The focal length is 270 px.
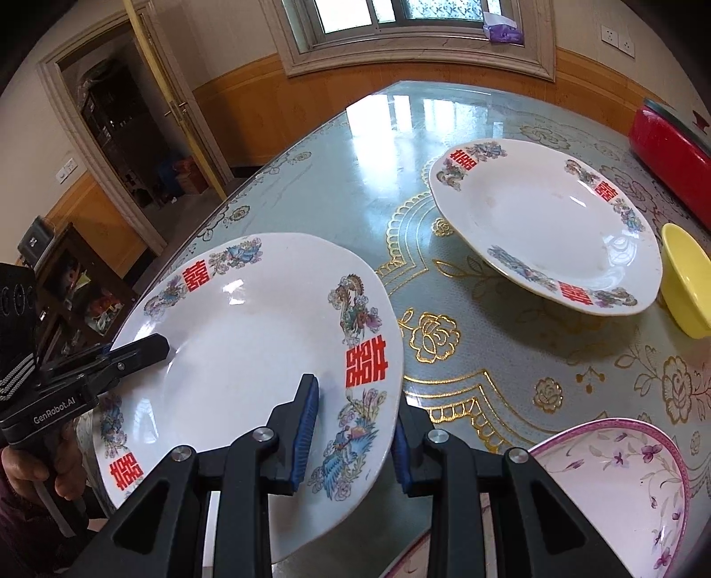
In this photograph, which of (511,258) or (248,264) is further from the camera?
(248,264)

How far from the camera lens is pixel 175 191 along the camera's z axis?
2.301m

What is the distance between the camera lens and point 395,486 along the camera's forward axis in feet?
0.368

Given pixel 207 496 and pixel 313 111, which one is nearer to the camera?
pixel 207 496

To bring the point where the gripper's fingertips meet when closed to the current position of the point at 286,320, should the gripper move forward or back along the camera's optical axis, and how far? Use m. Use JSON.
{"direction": "forward", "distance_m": 0.027}

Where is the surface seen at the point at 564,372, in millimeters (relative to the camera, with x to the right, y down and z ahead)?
(125, 37, 119)

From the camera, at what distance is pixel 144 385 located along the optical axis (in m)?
0.145

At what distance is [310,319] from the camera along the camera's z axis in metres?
0.147

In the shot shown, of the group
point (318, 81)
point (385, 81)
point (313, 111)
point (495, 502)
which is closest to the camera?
point (495, 502)

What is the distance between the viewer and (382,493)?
0.111 m

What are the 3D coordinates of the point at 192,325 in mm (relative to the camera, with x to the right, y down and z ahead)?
(-110, 11, 169)

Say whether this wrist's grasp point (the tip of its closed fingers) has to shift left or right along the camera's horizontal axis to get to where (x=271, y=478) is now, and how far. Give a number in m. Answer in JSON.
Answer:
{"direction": "left", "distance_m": 0.023}

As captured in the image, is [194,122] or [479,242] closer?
[479,242]

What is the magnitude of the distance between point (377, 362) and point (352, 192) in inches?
7.60

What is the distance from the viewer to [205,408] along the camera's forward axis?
0.459ft

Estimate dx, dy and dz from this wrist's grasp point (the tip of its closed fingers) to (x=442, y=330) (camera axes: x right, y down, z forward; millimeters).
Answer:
(53, -24, 23)

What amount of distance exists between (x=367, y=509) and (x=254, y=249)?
0.548ft

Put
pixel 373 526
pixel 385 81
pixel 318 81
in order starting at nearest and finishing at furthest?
pixel 373 526, pixel 385 81, pixel 318 81

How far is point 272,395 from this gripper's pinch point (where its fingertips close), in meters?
0.044

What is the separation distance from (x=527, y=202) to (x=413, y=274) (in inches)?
5.01

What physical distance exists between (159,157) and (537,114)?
11.130 ft

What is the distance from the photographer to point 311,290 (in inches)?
5.89

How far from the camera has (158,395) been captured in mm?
146

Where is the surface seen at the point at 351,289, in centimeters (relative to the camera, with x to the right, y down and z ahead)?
(0.1, -1.0, 13.2)

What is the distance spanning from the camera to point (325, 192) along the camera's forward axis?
25.5 centimetres

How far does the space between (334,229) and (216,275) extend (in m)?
0.102

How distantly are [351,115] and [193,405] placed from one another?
48.3cm
